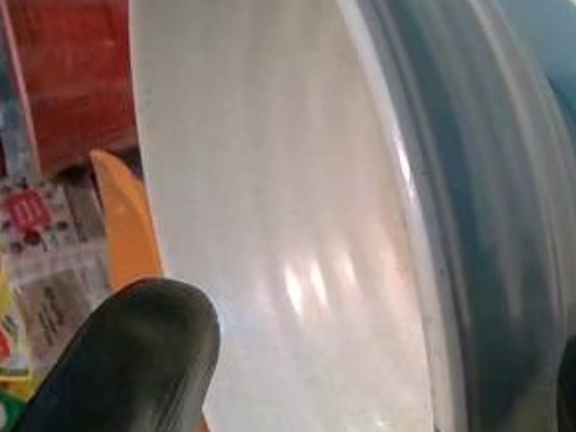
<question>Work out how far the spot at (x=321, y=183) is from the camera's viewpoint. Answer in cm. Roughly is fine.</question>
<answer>23 centimetres</answer>
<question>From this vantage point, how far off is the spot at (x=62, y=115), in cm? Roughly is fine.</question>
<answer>47 centimetres</answer>
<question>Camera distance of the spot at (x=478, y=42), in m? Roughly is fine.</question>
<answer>0.12 metres</answer>
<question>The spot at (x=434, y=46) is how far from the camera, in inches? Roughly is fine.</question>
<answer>4 inches</answer>
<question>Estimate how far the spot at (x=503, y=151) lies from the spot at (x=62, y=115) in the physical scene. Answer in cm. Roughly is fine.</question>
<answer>39 centimetres</answer>
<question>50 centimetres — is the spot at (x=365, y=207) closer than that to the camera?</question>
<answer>yes</answer>
